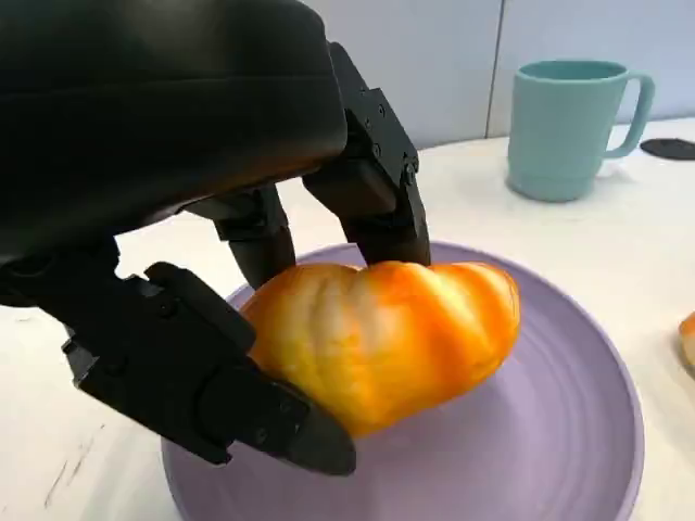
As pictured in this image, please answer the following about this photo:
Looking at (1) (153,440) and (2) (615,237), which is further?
(2) (615,237)

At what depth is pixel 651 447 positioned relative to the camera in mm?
170

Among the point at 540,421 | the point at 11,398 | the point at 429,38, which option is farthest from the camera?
the point at 429,38

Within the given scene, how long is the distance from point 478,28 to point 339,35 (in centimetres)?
12.7

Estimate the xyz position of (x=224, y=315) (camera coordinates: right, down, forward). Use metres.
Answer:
(-0.028, 0.011, 0.091)

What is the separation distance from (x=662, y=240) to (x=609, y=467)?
19.7cm

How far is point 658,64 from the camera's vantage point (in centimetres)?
42.2

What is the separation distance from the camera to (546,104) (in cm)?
28.9

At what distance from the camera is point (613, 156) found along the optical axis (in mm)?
331

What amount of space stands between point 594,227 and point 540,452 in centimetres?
19.2

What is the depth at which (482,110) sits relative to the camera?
43.6cm

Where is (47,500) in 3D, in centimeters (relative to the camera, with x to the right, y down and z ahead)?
(-12.5, 9.8, 17.2)

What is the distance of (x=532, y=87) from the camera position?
289mm

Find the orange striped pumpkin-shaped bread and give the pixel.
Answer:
(386, 338)

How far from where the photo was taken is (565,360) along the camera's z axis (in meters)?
0.197

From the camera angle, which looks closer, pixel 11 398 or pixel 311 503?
pixel 311 503

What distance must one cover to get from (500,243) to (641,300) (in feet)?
0.296

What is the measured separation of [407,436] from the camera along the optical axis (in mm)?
182
